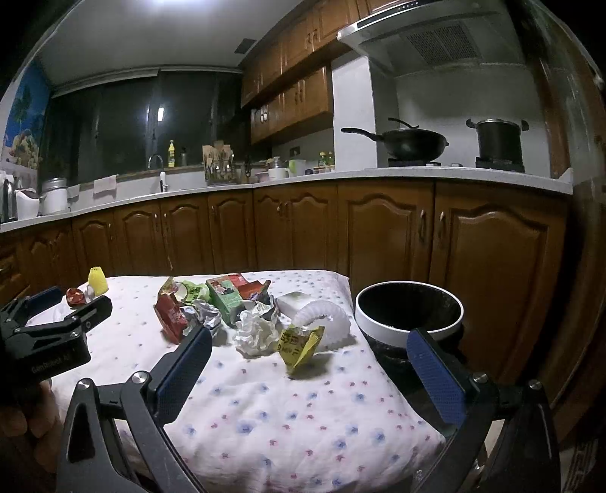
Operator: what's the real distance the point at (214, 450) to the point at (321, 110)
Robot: 164.4 centimeters
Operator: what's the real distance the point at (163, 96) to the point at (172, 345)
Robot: 249.5 centimeters
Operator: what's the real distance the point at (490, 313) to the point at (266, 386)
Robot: 69.5 centimeters
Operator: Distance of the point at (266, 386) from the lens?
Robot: 24.8 centimeters
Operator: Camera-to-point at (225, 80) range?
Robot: 187.7 centimeters
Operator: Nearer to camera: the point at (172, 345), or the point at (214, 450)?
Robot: The point at (214, 450)
